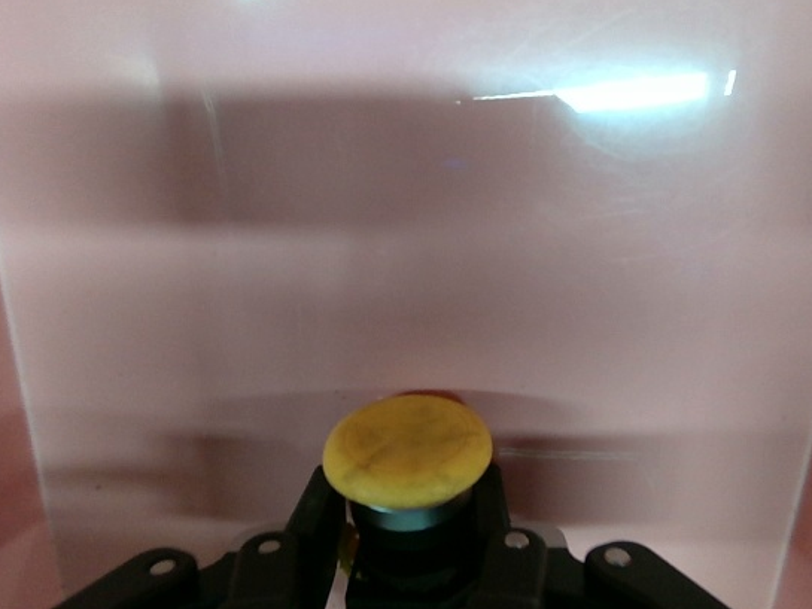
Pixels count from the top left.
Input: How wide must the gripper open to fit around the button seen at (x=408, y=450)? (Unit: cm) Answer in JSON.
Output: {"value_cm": 3.9}
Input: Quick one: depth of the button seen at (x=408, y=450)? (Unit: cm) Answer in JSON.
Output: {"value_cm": 13.5}
